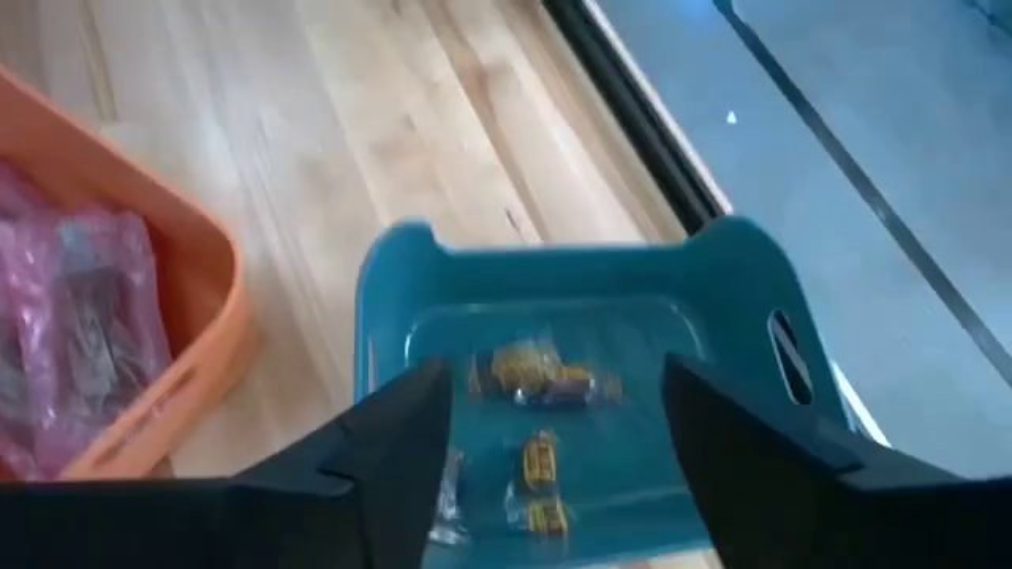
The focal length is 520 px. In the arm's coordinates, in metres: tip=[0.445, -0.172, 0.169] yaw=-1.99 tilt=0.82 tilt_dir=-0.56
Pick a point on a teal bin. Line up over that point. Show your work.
Teal bin: pixel (626, 302)
Where the gripper would land: (486, 466)
Error right in the image: about 0.081 m
Error up in the image: about 0.094 m
Image right, in the arm's axes = (cos(yaw), sin(yaw)) = (cos(-1.99), sin(-1.99)) = (-0.407, -0.913)
Image up, in the arm's axes = (-sin(yaw), cos(yaw)) = (0.913, -0.407)
Move = error right * image right + error up * image up = 0.081 * (-0.407, -0.913) + 0.094 * (0.913, -0.407) = (0.053, -0.112) m
Goal = tip + move = (0.445, -0.172) + (0.053, -0.112) = (0.498, -0.284) m
Length of the move = sqrt(0.053^2 + (-0.112)^2) = 0.124 m
Lined up before the move (within 0.02 m)? 0.124 >= 0.02, so no
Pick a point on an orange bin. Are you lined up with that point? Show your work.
Orange bin: pixel (79, 171)
Where the gripper would land: (486, 466)
Error right in the image: about -0.208 m
Error up in the image: about 0.127 m
Image right, in the arm's axes = (cos(yaw), sin(yaw)) = (cos(-1.99), sin(-1.99)) = (-0.407, -0.913)
Image up, in the arm's axes = (-sin(yaw), cos(yaw)) = (0.913, -0.407)
Move = error right * image right + error up * image up = -0.208 * (-0.407, -0.913) + 0.127 * (0.913, -0.407) = (0.201, 0.138) m
Goal = tip + move = (0.445, -0.172) + (0.201, 0.138) = (0.646, -0.034) m
Length of the move = sqrt(0.201^2 + 0.138^2) = 0.244 m
Lined up (within 0.02 m)? 0.244 >= 0.02, so no
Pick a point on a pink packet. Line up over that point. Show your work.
Pink packet: pixel (79, 258)
Where the gripper would land: (486, 466)
Error right in the image: about -0.197 m
Error up in the image: about 0.083 m
Image right, in the arm's axes = (cos(yaw), sin(yaw)) = (cos(-1.99), sin(-1.99)) = (-0.407, -0.913)
Image up, in the arm's axes = (-sin(yaw), cos(yaw)) = (0.913, -0.407)
Move = error right * image right + error up * image up = -0.197 * (-0.407, -0.913) + 0.083 * (0.913, -0.407) = (0.156, 0.146) m
Goal = tip + move = (0.445, -0.172) + (0.156, 0.146) = (0.601, -0.026) m
Length of the move = sqrt(0.156^2 + 0.146^2) = 0.214 m
Lined up before the move (within 0.02 m)? 0.214 >= 0.02, so no
